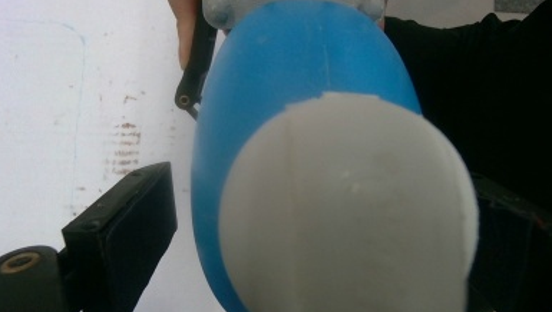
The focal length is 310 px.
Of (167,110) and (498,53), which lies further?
(498,53)

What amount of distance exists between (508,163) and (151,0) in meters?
0.476

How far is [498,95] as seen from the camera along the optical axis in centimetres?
39.4

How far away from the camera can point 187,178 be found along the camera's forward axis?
1.238 ft

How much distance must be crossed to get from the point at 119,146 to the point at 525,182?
0.478m

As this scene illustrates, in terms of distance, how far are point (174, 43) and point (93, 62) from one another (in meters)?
0.101

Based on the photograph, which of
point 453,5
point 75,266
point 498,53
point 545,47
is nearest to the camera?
point 75,266

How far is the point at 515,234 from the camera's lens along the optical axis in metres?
0.066

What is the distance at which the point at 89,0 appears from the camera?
1.227 ft

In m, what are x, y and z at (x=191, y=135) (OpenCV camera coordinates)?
(-0.103, -0.025, 0.376)

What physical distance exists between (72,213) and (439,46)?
1.820 ft

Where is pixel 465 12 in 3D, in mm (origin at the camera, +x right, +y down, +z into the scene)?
(652, -497, 1083)

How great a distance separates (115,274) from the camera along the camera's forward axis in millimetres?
64

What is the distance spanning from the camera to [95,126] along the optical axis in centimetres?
37.1

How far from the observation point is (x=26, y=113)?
0.367 meters

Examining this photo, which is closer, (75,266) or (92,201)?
(75,266)

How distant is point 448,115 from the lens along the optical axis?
442 millimetres

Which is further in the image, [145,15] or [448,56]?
[448,56]

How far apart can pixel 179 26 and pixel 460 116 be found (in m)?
0.411

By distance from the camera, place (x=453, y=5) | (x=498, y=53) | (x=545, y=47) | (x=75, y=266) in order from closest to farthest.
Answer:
(x=75, y=266)
(x=545, y=47)
(x=498, y=53)
(x=453, y=5)

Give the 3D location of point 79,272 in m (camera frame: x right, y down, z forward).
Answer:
(-0.041, 0.024, 0.062)

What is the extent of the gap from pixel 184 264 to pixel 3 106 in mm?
293

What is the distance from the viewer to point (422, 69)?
1.523 feet
